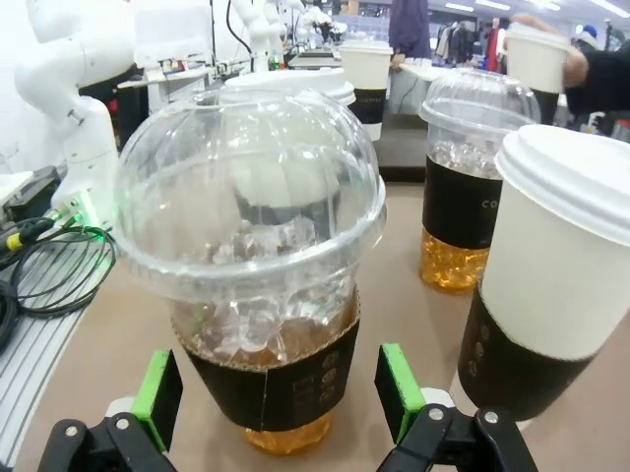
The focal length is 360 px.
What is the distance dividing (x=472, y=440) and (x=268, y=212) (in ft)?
0.263

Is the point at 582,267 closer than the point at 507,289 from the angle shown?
Yes

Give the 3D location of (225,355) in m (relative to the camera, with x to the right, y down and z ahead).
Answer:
(-0.028, 0.035, 0.107)

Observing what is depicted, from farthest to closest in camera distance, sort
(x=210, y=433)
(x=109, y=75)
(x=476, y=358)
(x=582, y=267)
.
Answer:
(x=109, y=75) → (x=210, y=433) → (x=476, y=358) → (x=582, y=267)

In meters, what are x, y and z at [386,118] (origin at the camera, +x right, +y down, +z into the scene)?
(0.143, -0.254, 0.678)

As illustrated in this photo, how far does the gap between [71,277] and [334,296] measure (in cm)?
59.3

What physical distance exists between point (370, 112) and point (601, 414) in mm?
522

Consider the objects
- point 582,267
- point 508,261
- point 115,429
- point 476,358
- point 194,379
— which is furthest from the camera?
point 194,379

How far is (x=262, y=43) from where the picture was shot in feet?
6.550

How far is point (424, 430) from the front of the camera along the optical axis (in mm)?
80

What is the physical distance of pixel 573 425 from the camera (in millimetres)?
170

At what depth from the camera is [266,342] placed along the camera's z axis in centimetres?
10.3

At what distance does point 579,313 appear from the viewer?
0.104 m

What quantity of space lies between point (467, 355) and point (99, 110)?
68.5 cm

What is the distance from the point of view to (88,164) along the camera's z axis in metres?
0.569

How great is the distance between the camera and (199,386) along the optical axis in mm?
212

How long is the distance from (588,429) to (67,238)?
81.6cm

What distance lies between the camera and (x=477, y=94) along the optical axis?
0.650ft

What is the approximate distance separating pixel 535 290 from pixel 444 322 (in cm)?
15.1

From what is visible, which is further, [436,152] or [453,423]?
[436,152]

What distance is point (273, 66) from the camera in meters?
2.228

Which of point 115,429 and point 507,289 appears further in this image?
point 507,289

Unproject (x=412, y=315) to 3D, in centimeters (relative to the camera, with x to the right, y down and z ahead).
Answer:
(7.6, 5.5, 26.7)
